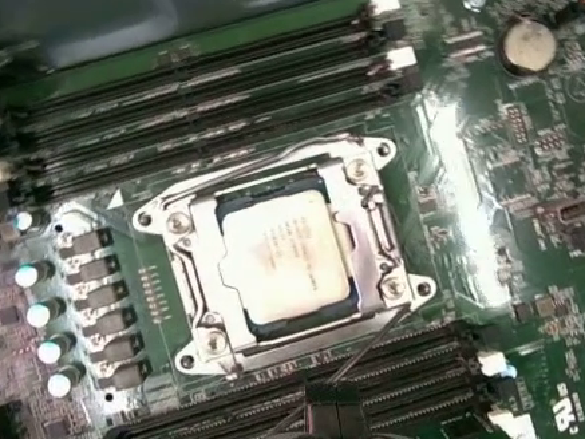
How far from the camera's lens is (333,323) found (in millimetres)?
201

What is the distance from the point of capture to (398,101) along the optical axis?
0.204 metres

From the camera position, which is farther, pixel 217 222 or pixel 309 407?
pixel 217 222

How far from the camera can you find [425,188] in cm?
20.6

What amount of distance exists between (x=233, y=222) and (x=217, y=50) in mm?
66

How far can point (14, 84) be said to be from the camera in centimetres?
19.8

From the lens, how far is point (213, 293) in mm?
197

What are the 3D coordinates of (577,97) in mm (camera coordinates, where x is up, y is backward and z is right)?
(49, -207, 114)

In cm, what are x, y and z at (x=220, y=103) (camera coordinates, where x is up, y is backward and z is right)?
(4.4, -20.0, -2.7)

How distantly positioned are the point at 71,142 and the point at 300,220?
90 millimetres

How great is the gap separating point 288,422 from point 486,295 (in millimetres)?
90

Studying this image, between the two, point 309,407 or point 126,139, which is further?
point 126,139

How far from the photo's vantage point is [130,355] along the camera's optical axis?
0.196m

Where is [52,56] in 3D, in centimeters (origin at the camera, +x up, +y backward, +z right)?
(6.0, -19.4, -8.8)

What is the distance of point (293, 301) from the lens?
0.196 m

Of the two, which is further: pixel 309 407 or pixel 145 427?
pixel 145 427

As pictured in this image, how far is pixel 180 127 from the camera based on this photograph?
0.649 ft

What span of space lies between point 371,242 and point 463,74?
76 mm

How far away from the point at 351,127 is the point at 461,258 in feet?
0.219

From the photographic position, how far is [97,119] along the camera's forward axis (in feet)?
0.644

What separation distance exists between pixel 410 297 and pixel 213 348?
0.249 feet
